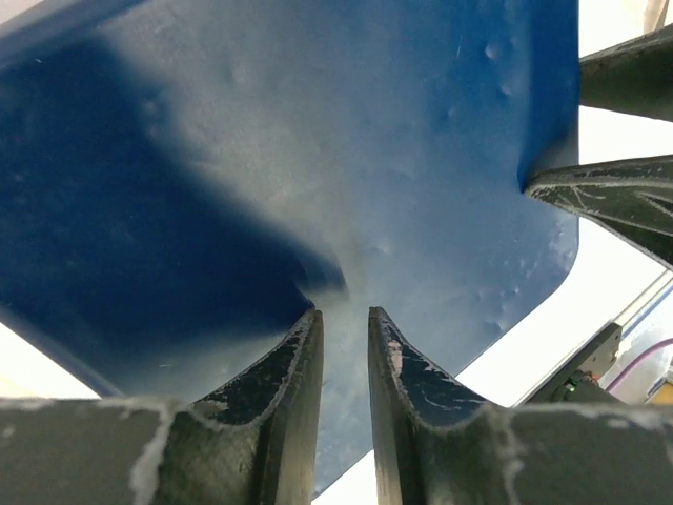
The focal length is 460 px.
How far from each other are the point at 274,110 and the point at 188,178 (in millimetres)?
26

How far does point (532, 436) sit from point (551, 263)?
0.196 m

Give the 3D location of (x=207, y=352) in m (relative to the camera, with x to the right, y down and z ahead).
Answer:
(-0.037, 0.029, 0.132)

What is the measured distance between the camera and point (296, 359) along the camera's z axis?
0.316ft

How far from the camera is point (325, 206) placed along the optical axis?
132 millimetres

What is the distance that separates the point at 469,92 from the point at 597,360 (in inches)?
17.84

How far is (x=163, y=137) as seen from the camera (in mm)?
101

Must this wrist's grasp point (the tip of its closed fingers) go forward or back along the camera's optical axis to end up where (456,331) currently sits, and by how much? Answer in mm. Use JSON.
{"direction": "forward", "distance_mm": 44}

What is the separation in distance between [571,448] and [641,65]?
187 mm

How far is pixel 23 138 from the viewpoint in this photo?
3.48 inches

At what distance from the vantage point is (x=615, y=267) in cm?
42.6

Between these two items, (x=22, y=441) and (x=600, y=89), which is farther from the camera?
(x=600, y=89)

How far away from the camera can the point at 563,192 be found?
6.51 inches

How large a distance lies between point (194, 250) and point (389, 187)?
6.2cm

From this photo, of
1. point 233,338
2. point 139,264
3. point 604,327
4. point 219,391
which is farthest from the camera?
point 604,327

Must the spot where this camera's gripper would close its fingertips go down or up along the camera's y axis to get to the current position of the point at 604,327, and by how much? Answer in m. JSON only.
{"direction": "down", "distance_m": 0.062}

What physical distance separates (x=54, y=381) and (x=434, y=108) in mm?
168

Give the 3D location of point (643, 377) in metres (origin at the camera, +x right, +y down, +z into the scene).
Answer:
(0.442, 0.180, 0.636)

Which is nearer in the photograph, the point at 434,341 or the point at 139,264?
the point at 139,264

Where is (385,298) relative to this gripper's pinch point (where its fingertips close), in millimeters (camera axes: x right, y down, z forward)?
(15, -3, 13)

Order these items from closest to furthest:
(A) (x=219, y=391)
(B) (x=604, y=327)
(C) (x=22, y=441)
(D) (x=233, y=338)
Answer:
(C) (x=22, y=441)
(A) (x=219, y=391)
(D) (x=233, y=338)
(B) (x=604, y=327)

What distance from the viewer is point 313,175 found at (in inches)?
4.94

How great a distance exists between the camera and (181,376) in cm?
13.0

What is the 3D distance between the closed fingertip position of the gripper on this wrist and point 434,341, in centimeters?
5.7

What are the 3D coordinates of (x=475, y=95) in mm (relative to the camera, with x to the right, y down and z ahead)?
(44, -50, 143)

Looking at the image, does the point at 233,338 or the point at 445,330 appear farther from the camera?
the point at 445,330

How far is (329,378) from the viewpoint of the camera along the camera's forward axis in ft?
0.538
